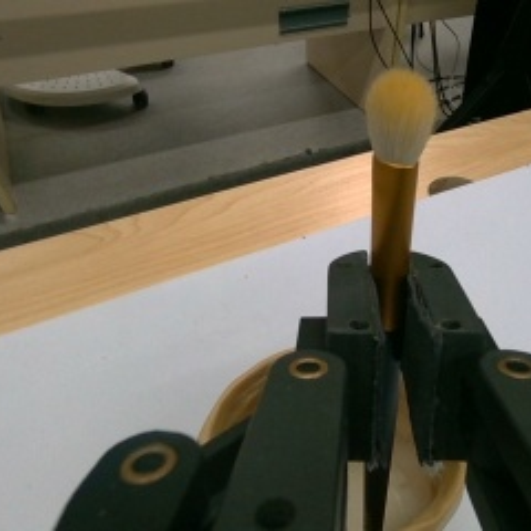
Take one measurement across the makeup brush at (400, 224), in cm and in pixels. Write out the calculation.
Physical span ≈ 5.3 cm
Edge pixels: (400, 69), (400, 324)
Apparent span = 324 − 69 = 255 px
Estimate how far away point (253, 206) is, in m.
0.37
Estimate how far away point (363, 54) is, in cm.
158.8
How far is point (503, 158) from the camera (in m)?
0.43
